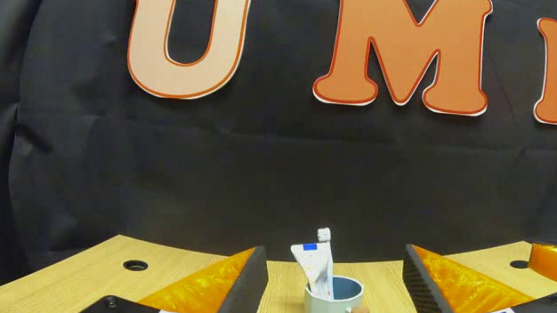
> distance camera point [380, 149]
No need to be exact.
Looks like 0.53 m.
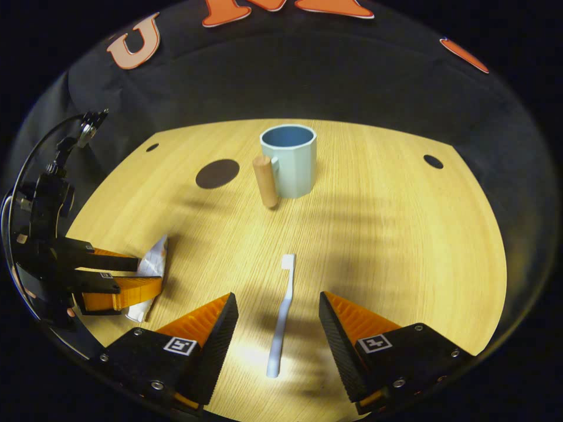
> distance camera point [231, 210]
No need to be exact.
Looks like 0.31 m.
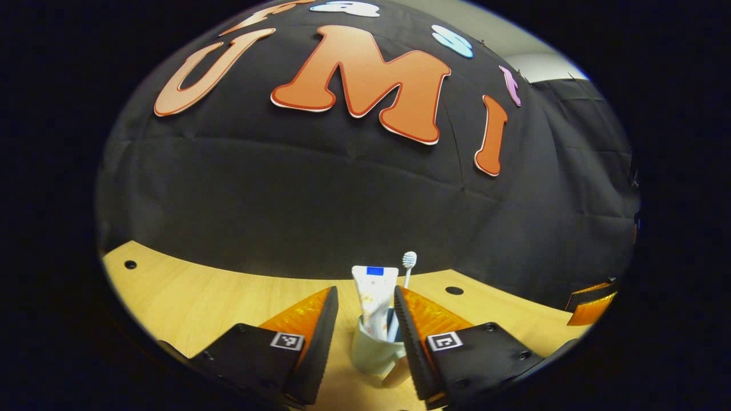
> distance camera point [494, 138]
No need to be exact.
Looks like 0.45 m.
